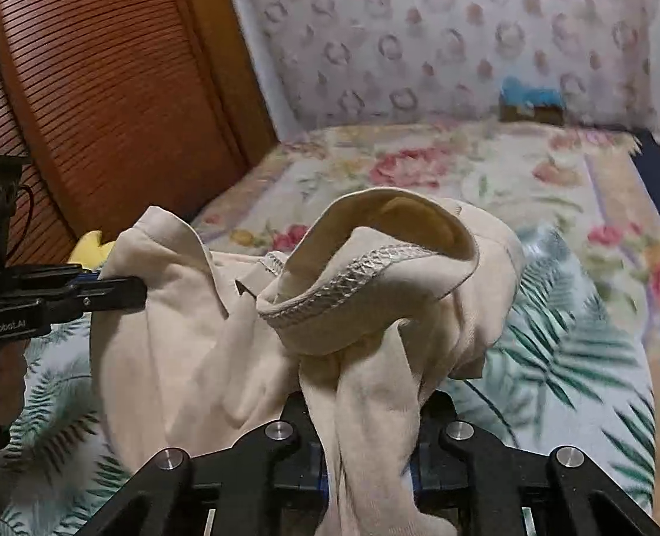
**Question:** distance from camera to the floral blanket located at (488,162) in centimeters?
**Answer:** 105

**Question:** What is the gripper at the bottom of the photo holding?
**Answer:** a beige piece of fabric

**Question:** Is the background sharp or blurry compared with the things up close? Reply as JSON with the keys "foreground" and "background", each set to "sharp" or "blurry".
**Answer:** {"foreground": "sharp", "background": "blurry"}

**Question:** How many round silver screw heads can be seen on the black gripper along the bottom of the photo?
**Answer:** There are four round silver screw heads.

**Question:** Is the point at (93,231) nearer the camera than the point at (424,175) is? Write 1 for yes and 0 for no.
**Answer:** 1

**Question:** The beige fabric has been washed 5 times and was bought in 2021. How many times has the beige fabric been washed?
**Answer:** 5 times

